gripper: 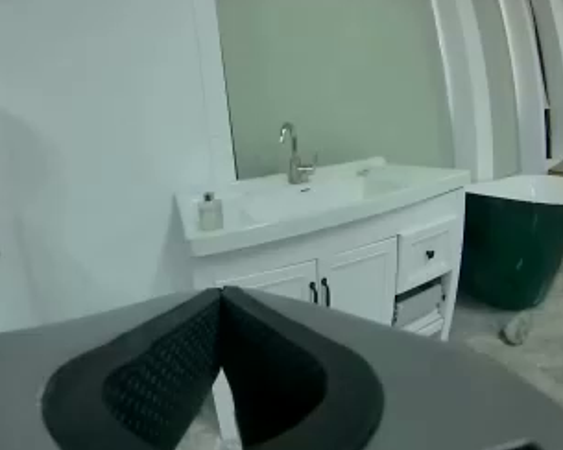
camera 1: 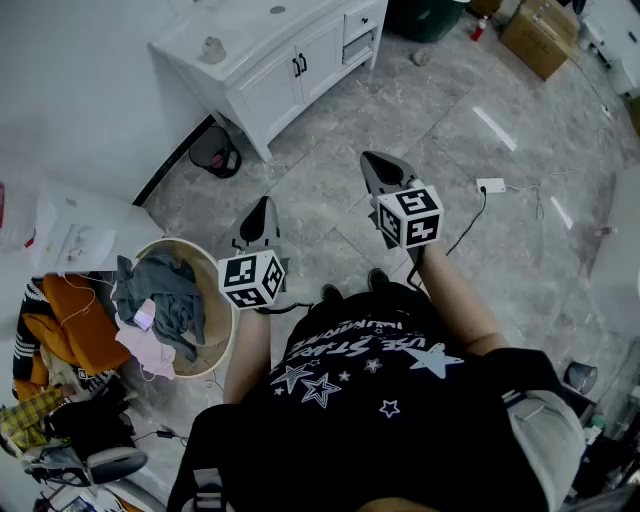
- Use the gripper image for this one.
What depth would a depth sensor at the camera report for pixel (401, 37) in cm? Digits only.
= 148.4
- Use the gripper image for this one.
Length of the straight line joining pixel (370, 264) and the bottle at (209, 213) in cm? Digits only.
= 52.0
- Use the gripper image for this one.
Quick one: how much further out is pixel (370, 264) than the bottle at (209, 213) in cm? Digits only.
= 16.0
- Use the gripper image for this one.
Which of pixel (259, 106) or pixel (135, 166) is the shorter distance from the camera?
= pixel (135, 166)
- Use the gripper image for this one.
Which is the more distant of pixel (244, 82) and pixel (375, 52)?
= pixel (375, 52)
